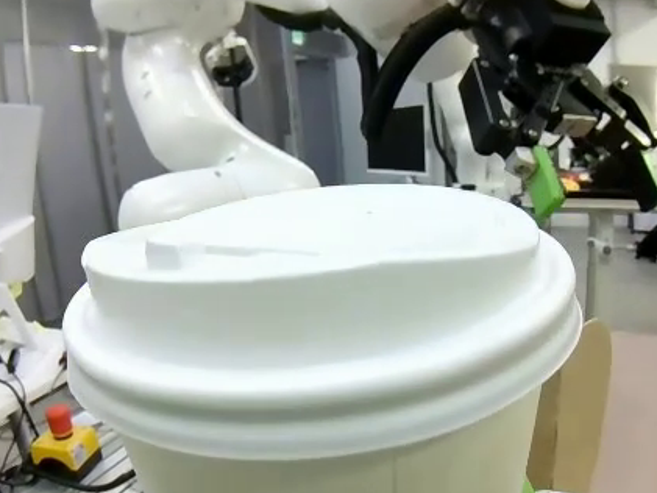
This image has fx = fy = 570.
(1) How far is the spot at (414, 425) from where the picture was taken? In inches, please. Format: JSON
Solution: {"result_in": 2.6}
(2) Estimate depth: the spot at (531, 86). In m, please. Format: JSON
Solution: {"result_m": 0.338}
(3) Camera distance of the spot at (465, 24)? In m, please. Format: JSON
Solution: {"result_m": 0.375}
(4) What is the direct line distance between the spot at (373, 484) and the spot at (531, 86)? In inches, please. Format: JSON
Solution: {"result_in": 12.7}
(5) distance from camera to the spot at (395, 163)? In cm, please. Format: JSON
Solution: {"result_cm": 311.7}
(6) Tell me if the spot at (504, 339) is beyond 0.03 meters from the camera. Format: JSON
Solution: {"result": true}
